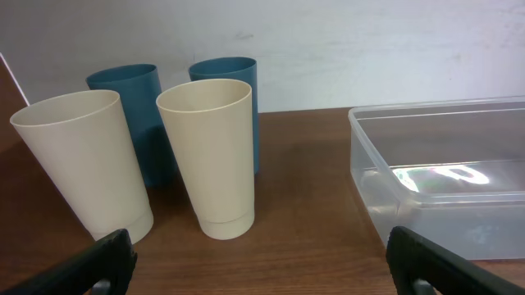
**Would the gripper still be short of the container seen at [438, 156] after advancing 680 millimetres in the direction it points? Answer yes or no.**
No

**Would the gripper still be short of the blue cup seen at [132, 80] after advancing 600 millimetres in the direction it points? Answer yes or no.**
No

**How do I reposition the tool tip sideways and up or down so it's aimed at the blue cup seen at [132, 80]? Answer in mm.**
161 to the left; 3 up

**Is the container seen at [438, 156] further left than the gripper is? Answer yes or no.**
No

